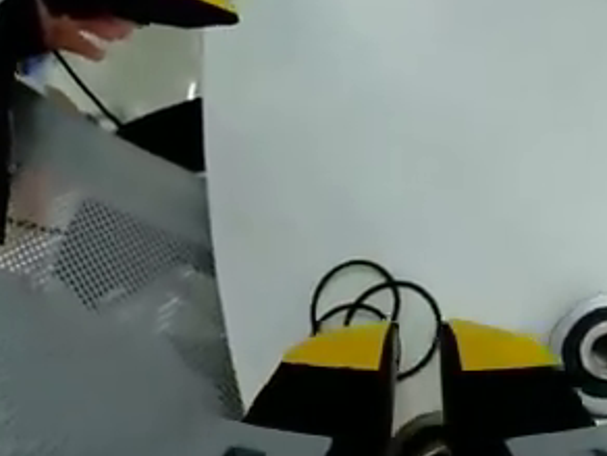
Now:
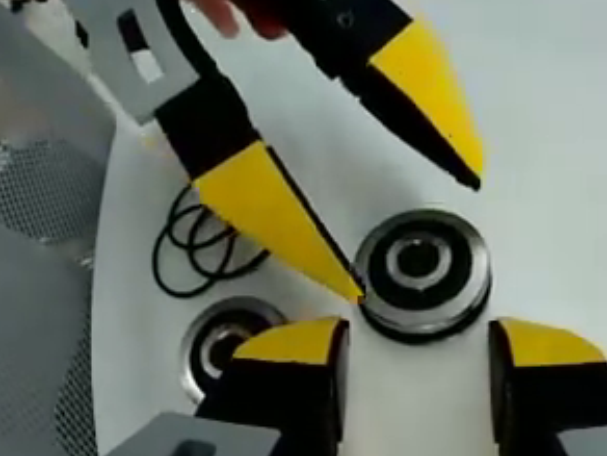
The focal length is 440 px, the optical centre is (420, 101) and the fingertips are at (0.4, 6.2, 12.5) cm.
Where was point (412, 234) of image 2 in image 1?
[600, 324]
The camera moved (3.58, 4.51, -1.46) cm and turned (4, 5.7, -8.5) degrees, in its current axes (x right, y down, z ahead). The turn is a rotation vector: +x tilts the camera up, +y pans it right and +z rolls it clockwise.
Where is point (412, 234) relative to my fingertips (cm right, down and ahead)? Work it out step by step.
In image 1: (600, 324)
Lens distortion: too large to triangulate
Depth ≈ 13.3 cm
Right of the camera = (x - centre x) * depth / focal length = (412 - 420) * 13.3 / 440 = -0.2 cm
Down from the camera = (y - centre y) * depth / focal length = (234 - 101) * 13.3 / 440 = 4.0 cm
From the fingertips = (right, down, depth) - fingertips = (-0.2, 4.0, 13.3) - (0.4, 6.2, 12.5) = (-0.6, -2.2, 0.8) cm
Between the fingers? no
